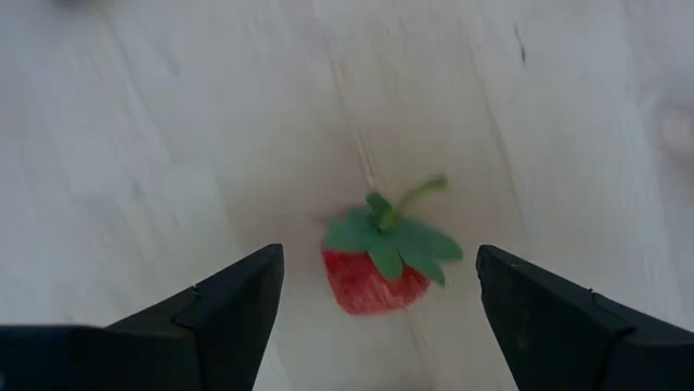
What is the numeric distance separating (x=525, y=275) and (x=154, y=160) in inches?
4.40

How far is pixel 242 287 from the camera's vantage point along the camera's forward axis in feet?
0.247

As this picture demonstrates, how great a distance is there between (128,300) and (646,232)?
0.575ft

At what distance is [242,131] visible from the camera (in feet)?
0.365

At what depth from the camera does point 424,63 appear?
4.35 inches

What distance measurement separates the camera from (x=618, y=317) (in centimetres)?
6.2

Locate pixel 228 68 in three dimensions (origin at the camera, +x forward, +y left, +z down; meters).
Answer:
(0.109, 0.038, -0.041)

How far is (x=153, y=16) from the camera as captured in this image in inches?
4.24

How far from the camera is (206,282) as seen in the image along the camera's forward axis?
0.077 metres

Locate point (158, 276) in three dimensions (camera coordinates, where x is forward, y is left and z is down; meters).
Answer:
(0.115, 0.063, 0.026)

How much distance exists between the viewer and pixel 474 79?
11.1 cm

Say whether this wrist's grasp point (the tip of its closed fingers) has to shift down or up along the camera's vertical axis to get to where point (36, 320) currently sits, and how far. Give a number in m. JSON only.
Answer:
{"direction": "down", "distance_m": 0.022}

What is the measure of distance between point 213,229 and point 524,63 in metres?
0.113

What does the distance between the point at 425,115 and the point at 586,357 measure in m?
0.076

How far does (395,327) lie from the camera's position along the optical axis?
118mm

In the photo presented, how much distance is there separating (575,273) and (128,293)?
15.0cm

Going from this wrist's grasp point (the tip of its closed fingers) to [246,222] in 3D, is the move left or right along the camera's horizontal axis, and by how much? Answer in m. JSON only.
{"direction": "left", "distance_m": 0.044}

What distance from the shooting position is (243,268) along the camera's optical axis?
8.4 cm

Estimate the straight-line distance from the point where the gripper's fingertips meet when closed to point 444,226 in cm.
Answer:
2.4

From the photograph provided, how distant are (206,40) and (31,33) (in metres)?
0.054

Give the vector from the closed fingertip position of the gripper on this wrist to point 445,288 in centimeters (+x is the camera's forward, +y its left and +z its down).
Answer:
(0.8, -2.2, 1.1)

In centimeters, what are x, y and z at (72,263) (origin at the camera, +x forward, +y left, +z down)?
(11.4, 9.2, 2.1)
